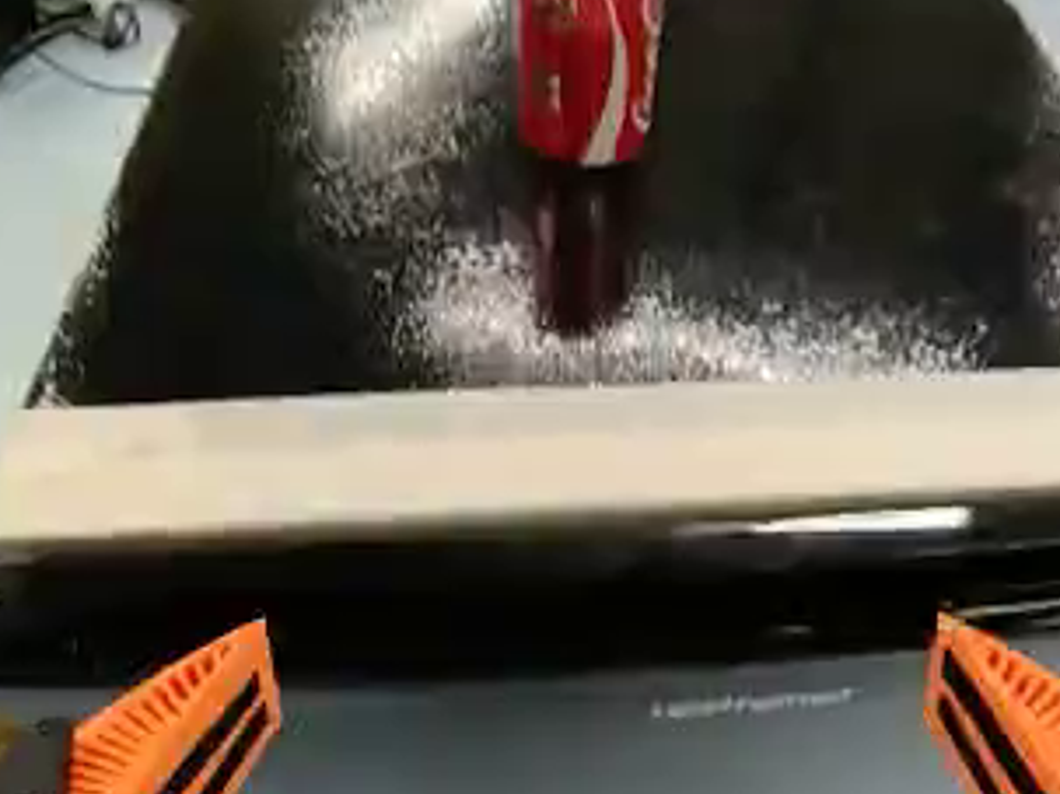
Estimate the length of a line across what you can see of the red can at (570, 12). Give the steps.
Physical span ≈ 5.4 cm
Edge pixels: (519, 12), (659, 12)
Apparent span = 659 - 519 = 140 px
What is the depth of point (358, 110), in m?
0.39
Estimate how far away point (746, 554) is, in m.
0.26
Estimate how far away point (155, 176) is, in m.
0.35
